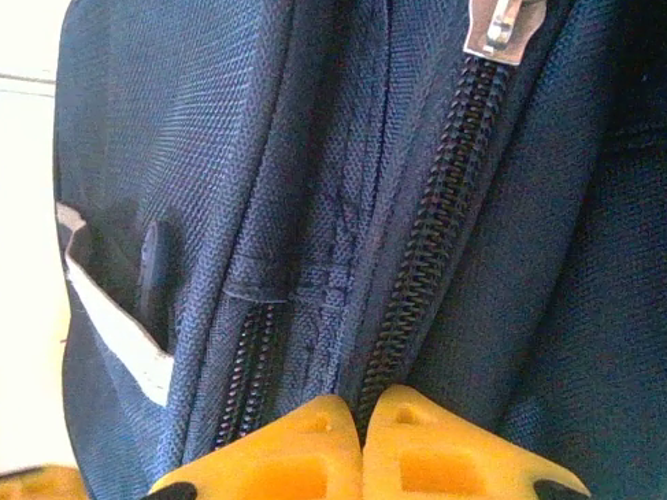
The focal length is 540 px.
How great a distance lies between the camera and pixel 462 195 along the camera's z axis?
0.279ft

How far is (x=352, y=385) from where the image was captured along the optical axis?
0.303 ft

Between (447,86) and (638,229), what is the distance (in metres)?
0.05

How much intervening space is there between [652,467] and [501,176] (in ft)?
0.20

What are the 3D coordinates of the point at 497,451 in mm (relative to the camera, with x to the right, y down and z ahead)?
(21, 26, 70)

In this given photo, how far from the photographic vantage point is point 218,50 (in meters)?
0.12

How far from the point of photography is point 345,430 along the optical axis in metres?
0.08

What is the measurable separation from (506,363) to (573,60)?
0.05 meters

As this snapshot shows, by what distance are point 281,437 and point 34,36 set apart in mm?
715

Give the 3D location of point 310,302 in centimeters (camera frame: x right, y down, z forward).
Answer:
(-0.5, 1.1, 11.7)

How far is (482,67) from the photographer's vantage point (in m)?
0.08

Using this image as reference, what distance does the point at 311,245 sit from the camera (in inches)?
4.63

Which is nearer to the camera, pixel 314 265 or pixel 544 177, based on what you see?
pixel 544 177

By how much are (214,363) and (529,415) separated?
6.4cm

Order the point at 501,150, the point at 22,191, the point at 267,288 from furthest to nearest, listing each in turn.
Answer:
the point at 22,191
the point at 267,288
the point at 501,150

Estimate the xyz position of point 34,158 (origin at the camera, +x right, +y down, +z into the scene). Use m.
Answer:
(-0.393, -0.121, 0.714)

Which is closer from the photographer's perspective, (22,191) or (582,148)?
(582,148)

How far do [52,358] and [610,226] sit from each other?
711mm

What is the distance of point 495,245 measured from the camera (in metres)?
0.09

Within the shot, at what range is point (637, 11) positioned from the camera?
0.08 meters

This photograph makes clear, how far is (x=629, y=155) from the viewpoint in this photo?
9.5 centimetres

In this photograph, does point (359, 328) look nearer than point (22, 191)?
Yes

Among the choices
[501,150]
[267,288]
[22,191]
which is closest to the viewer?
[501,150]
